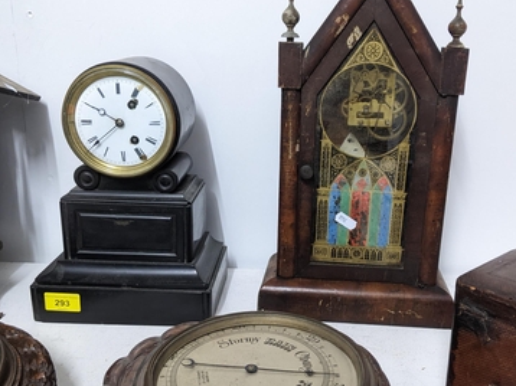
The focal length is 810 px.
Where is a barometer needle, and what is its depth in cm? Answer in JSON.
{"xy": [250, 367], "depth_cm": 82.5}
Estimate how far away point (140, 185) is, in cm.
108.0
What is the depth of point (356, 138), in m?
1.06
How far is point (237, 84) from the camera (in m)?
1.20
